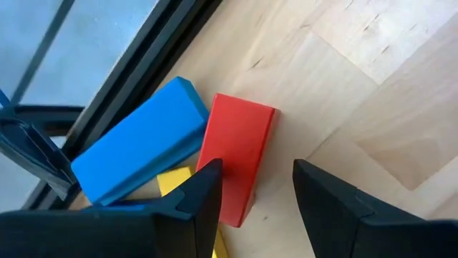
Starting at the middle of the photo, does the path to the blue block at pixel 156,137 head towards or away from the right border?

away from

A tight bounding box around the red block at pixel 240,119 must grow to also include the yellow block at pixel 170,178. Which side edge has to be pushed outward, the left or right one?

left

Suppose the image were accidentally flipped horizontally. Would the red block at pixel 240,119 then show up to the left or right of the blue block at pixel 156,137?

left

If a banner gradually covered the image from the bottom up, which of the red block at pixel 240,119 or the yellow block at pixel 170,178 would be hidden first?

the yellow block

